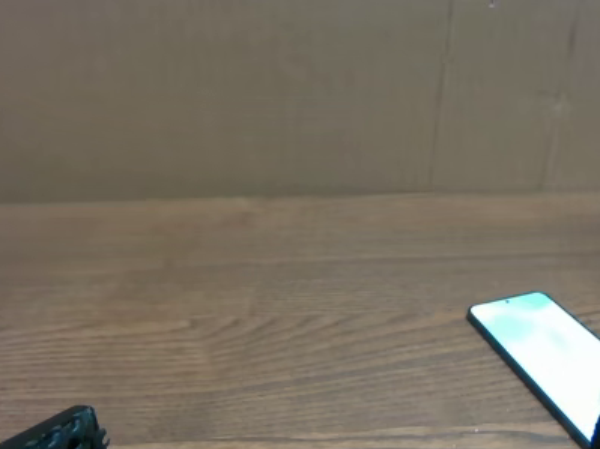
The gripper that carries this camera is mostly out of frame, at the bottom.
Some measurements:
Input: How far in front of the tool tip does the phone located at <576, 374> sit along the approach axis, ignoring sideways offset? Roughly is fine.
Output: 20 centimetres
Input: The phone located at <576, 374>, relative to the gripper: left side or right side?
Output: Right
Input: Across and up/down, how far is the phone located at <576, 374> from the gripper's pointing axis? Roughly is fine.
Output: 16 centimetres to the right, 14 centimetres down
